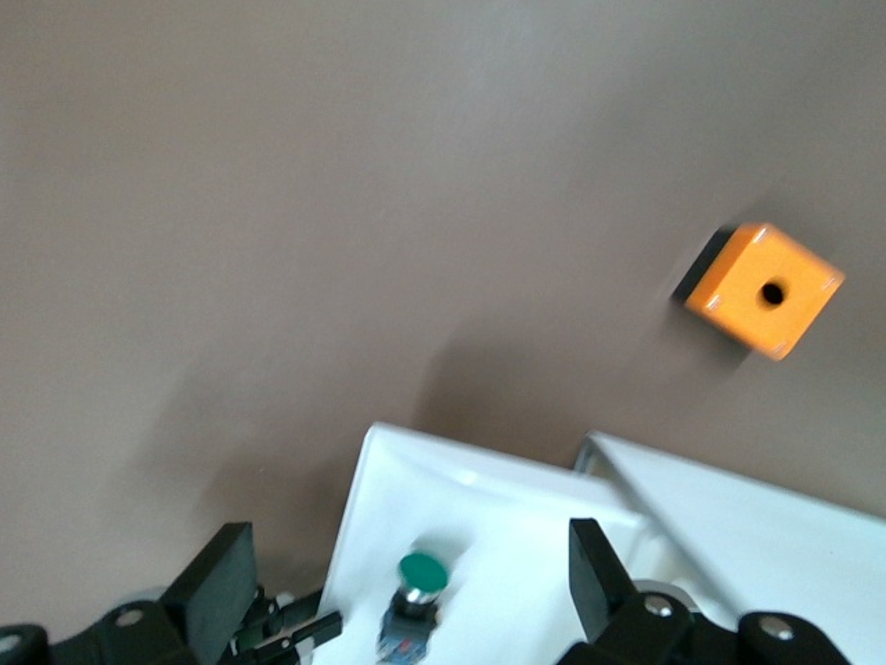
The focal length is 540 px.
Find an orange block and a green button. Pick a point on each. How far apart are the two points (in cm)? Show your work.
Orange block: pixel (755, 283), depth ~ 39.8 cm
Green button: pixel (422, 574), depth ~ 38.0 cm
Offset across the image ~ 32.4 cm
Depth offset = 39.8 - 38.0 = 1.8 cm
Distance = sqrt(offset across the image**2 + depth offset**2) = sqrt(32.4**2 + 1.8**2) = 32.4 cm
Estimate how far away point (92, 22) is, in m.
0.42
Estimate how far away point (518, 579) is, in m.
0.42
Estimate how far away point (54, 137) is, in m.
0.43
